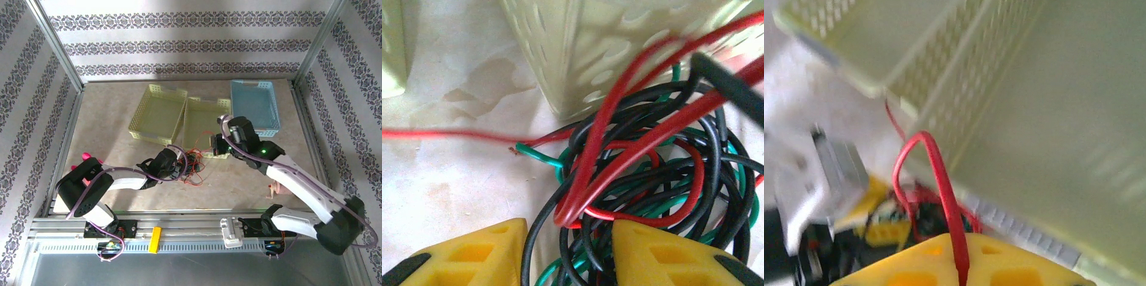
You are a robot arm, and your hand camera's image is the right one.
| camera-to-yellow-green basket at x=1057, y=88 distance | 0.317 metres |
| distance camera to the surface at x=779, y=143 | 0.212 metres |
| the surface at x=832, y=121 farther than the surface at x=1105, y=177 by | 0.121 metres |
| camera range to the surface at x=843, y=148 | 0.221 metres |
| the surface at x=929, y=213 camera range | 0.292 metres |
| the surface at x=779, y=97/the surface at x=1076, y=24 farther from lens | The surface at x=779, y=97 |
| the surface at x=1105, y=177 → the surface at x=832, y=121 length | 0.305 metres |
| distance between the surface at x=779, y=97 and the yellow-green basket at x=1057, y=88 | 0.360 metres |
